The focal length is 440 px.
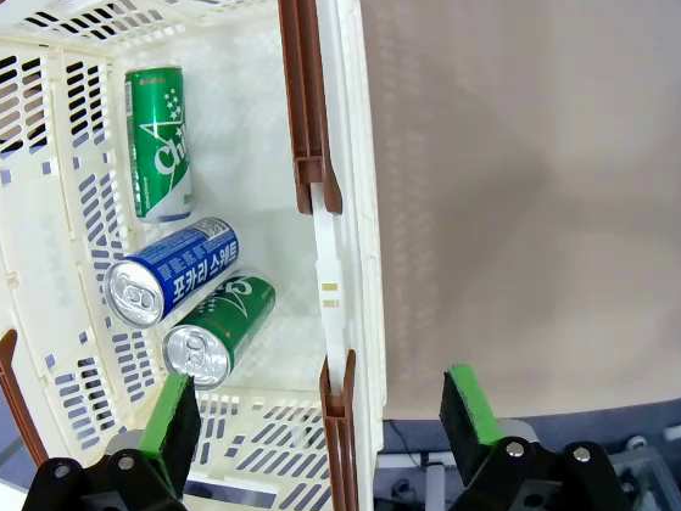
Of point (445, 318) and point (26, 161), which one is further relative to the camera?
point (445, 318)

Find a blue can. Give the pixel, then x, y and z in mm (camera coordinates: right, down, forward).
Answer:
(172, 270), at (-116, 10, 291)

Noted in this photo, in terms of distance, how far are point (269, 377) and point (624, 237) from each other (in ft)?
1.204

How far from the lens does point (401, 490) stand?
1529 millimetres

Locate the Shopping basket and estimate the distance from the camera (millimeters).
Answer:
(297, 80), 154 millimeters

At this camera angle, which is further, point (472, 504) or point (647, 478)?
point (647, 478)

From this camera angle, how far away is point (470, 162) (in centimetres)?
34.6

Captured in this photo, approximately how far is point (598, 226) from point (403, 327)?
0.200 m

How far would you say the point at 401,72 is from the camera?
1.097 ft

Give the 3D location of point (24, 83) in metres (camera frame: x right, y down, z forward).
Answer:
(-0.240, -0.134, 0.259)

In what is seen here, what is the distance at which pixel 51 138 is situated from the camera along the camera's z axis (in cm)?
29.4

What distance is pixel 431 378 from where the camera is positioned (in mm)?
408

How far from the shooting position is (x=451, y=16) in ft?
1.030

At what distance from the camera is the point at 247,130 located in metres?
0.367

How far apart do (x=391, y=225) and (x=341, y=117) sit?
0.205 meters

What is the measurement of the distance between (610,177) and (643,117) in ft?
0.210

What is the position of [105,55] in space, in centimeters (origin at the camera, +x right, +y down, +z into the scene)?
(-21.9, -19.0, 34.5)

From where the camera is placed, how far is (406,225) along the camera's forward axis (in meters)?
0.370

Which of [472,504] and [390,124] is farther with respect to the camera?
[390,124]
